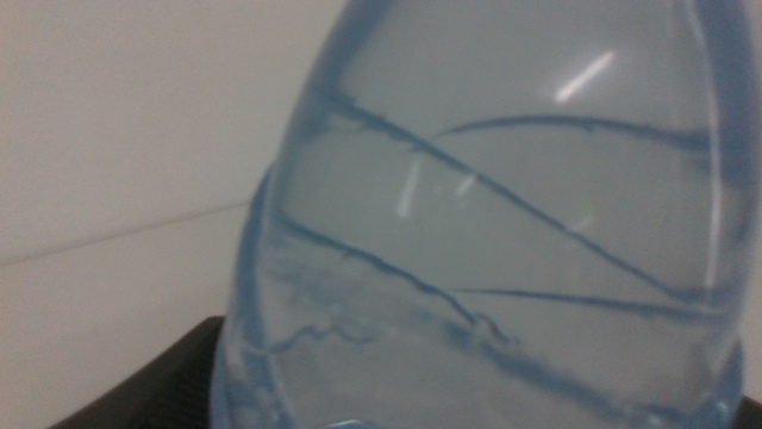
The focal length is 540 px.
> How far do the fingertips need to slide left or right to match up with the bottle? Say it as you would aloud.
Five centimetres to the right
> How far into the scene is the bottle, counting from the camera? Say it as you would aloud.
Twenty-six centimetres
